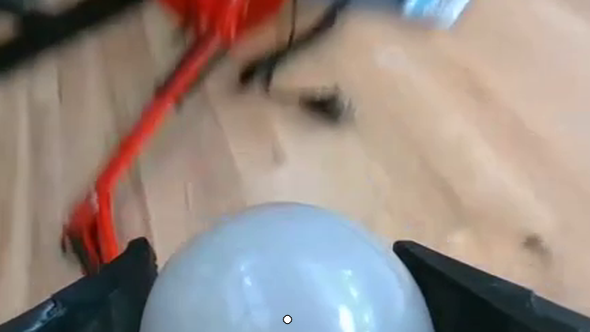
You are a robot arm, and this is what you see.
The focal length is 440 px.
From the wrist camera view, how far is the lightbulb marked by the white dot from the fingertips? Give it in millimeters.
35

